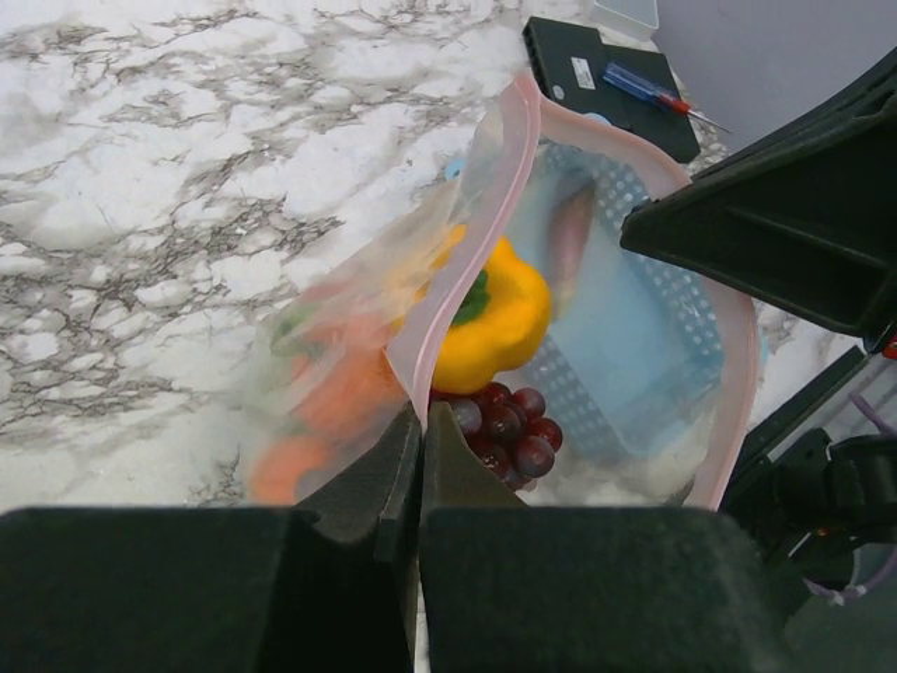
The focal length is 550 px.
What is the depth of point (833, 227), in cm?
16.5
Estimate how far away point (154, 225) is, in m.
0.45
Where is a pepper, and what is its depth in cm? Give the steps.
Location: (502, 318)
Endpoints: (464, 392), (531, 266)
Apparent size = √((531 - 464)² + (392 - 266)²) = 143 px
True size ≈ 6.0 cm
Distance from the camera = focal length · true size / apparent size = 550 · 6.0 / 143 = 23.1 cm
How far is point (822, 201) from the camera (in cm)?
16.3
